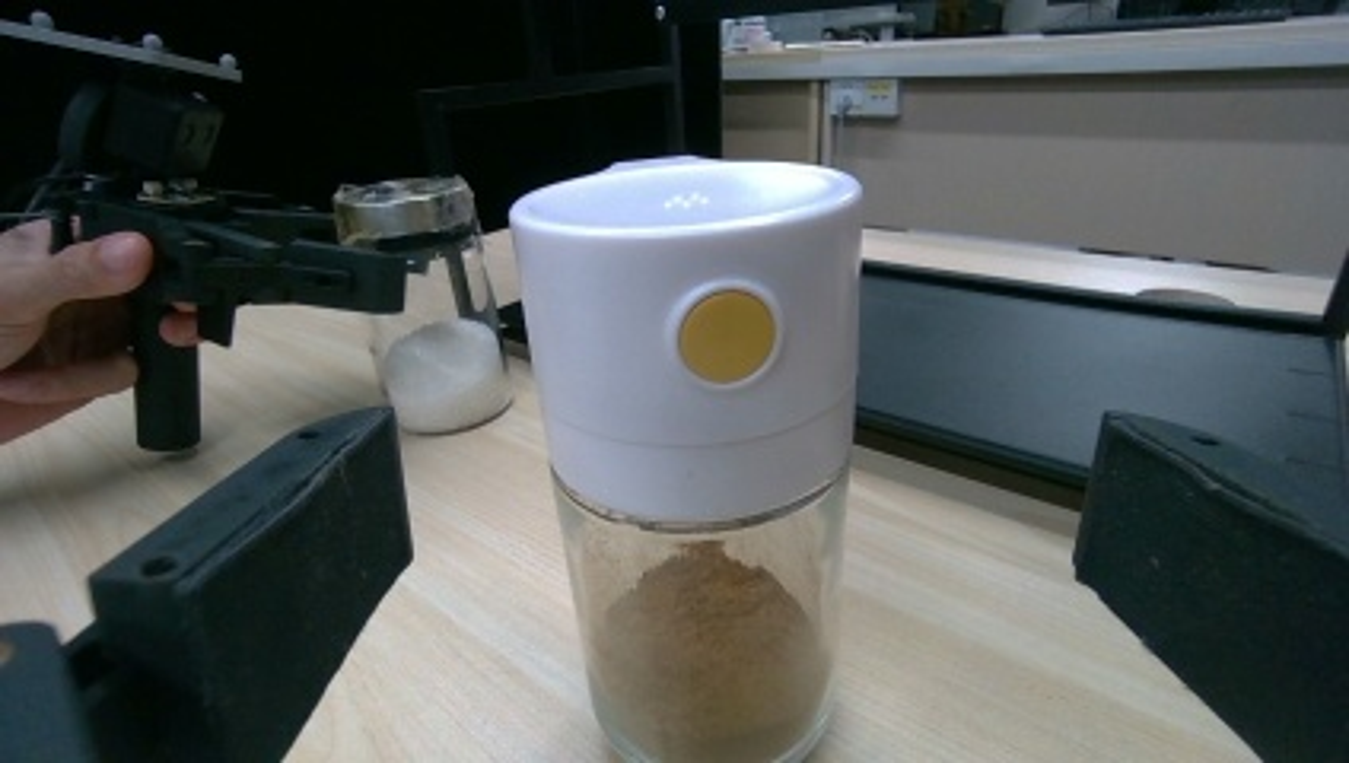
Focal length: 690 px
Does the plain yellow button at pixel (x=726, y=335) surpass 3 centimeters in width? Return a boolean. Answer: False
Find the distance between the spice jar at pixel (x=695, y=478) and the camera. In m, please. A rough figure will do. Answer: Roughly 0.13 meters.
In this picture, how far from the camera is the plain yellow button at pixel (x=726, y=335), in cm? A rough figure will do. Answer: 11 centimeters from the camera.
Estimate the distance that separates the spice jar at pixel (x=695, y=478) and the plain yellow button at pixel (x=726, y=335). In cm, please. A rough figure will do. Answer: ~3 centimeters
